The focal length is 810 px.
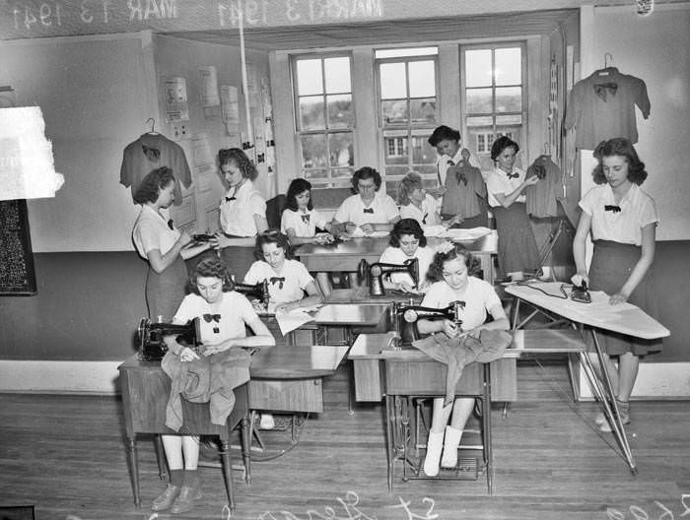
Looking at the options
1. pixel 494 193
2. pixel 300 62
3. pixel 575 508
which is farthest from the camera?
pixel 300 62

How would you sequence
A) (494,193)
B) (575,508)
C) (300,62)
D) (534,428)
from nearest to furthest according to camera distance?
(575,508)
(534,428)
(494,193)
(300,62)

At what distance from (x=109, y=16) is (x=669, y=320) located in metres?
3.62

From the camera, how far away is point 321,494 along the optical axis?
148 inches

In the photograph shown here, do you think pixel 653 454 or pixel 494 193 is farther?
pixel 494 193

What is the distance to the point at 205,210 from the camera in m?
6.46

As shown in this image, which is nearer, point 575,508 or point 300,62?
point 575,508

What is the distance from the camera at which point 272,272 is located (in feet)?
15.2

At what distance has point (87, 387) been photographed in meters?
5.25

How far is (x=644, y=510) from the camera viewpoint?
11.3ft

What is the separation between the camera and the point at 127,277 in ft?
17.8

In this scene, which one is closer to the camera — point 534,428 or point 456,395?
point 456,395

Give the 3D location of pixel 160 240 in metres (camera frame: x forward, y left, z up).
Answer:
(4.59, 1.04, 0.11)

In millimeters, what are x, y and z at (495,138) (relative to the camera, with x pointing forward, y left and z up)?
(8180, -1514, 1226)

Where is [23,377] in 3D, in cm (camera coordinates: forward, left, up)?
(529, 210, -77)

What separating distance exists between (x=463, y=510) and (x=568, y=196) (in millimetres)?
2790

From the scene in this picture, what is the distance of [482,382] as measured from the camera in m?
3.51

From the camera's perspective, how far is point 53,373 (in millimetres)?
5254

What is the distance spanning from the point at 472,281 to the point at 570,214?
6.26 feet

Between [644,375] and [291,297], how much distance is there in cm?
206

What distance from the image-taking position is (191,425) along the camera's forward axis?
11.4ft

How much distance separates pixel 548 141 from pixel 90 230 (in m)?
4.62

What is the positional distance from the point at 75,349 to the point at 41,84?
1.70 metres
